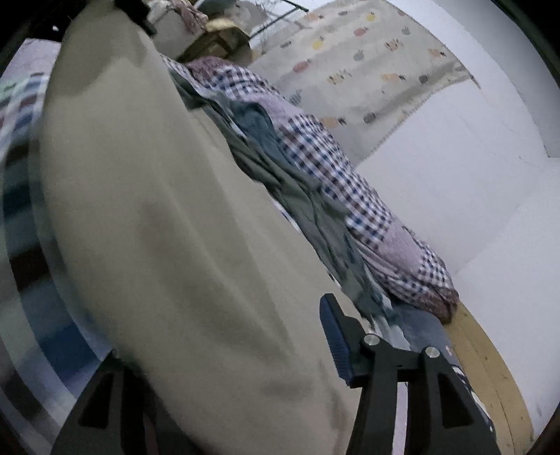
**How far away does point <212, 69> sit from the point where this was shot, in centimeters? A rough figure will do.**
72 centimeters.

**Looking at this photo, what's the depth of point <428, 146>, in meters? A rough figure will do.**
1.05 meters.

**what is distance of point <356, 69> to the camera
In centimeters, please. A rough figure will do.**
100 centimeters.

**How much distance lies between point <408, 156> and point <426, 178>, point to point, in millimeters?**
184 millimeters.

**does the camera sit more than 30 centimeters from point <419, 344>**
Yes.

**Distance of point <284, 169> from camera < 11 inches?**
No.

